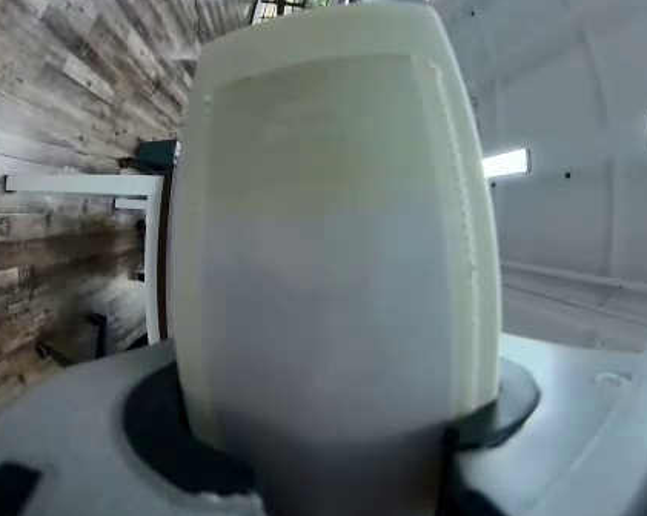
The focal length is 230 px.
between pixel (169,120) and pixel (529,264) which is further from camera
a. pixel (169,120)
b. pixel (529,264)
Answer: b
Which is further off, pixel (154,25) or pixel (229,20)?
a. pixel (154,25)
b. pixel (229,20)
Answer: b
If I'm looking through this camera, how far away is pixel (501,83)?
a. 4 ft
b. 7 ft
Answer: b
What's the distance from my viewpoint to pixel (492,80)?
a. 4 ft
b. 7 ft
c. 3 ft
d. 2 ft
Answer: b
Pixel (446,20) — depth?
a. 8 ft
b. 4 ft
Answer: a
